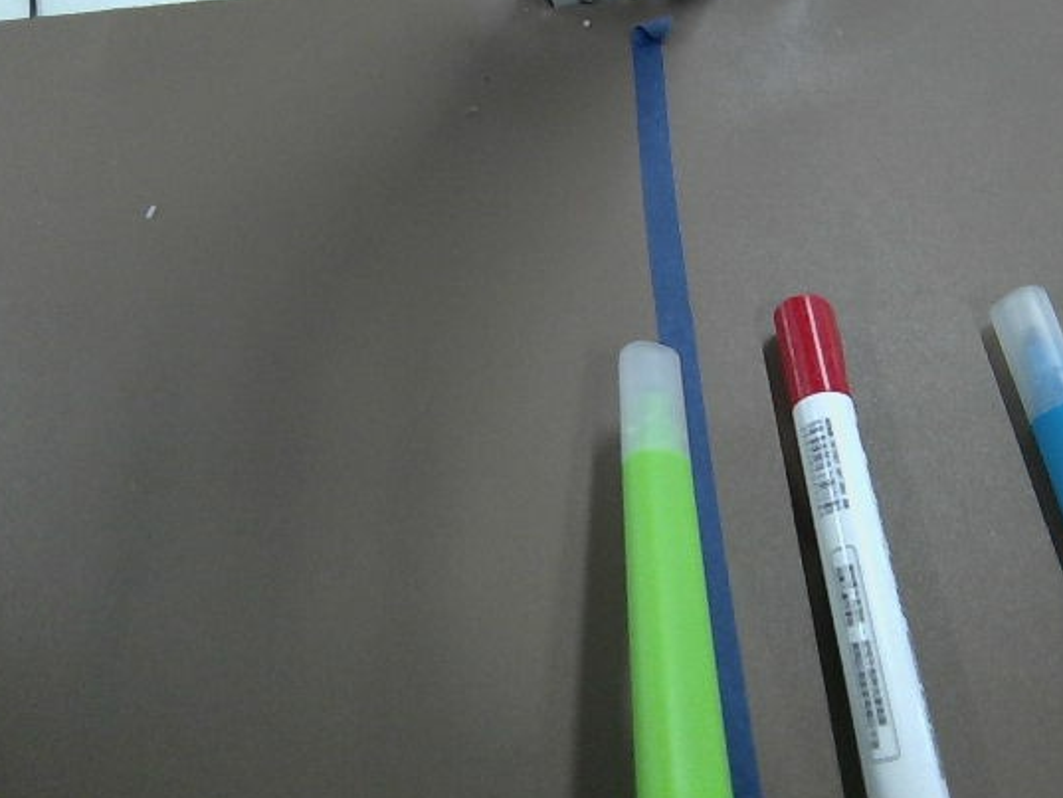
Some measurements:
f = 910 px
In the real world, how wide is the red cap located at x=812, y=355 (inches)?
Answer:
0.6 inches
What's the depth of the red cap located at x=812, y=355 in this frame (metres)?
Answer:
0.233 metres
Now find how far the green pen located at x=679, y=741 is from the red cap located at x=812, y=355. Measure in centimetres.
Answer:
11.1 centimetres
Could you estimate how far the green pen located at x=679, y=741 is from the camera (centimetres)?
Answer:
15.5 centimetres
